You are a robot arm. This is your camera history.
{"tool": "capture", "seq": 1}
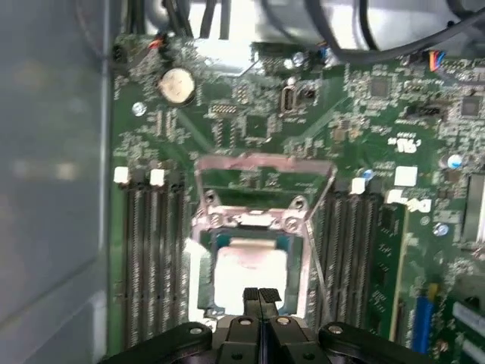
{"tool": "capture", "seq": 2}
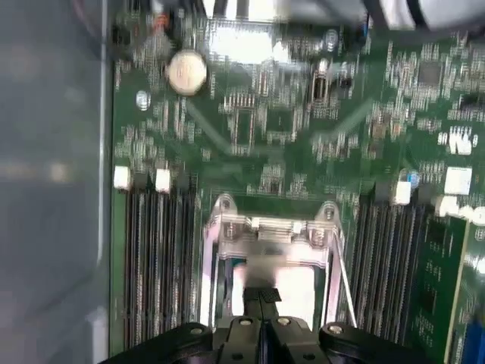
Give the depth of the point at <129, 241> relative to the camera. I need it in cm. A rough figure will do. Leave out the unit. 17
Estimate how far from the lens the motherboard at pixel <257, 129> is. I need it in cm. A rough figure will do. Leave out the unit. 16
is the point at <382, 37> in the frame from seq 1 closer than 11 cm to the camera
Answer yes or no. No
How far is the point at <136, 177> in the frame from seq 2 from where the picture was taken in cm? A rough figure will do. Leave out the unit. 16
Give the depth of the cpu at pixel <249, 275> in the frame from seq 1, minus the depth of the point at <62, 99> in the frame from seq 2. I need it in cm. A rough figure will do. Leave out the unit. 6
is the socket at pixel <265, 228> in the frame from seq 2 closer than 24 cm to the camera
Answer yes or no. Yes
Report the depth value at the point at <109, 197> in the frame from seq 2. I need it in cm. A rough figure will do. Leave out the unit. 16
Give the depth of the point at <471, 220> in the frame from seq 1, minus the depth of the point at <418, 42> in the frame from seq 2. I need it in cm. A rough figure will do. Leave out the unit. 4
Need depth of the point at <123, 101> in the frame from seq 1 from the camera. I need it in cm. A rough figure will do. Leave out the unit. 18
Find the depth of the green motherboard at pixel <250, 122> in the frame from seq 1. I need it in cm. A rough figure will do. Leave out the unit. 19
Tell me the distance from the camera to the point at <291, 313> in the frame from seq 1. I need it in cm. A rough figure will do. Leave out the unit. 20
